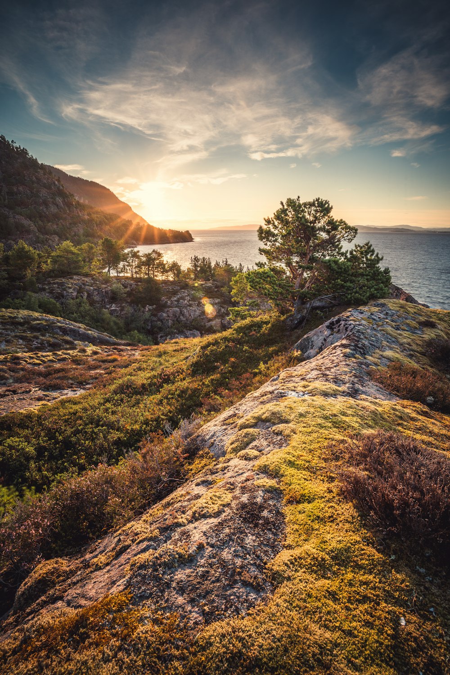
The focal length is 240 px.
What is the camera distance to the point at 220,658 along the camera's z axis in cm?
232

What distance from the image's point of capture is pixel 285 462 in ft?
15.1

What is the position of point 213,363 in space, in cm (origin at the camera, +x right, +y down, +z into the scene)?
(-86, 196, 1808)

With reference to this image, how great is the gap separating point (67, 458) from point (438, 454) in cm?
1275

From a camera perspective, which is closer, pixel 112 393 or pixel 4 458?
pixel 4 458

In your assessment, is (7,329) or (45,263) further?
(45,263)

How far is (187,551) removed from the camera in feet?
11.2

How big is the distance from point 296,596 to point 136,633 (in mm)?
1745

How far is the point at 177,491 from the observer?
5109mm

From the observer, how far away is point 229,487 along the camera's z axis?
14.5 feet

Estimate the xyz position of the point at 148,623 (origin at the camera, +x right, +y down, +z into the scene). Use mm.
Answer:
(-828, 3101, 2633)

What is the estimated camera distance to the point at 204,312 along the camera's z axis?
6850 cm

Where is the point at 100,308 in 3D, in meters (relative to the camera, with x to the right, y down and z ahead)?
(-28.35, -6.69, 55.03)

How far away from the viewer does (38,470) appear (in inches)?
393

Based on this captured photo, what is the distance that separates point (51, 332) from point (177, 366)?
22.0 m

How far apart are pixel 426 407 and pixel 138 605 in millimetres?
8266

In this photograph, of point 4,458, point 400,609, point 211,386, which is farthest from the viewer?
point 211,386

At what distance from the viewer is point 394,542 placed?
3.16m

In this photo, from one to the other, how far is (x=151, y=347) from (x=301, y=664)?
116 ft

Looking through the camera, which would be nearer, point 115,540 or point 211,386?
point 115,540

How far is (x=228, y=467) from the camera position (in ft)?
16.8

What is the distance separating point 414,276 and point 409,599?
88893 mm

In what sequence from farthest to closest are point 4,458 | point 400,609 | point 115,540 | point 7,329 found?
point 7,329
point 4,458
point 115,540
point 400,609
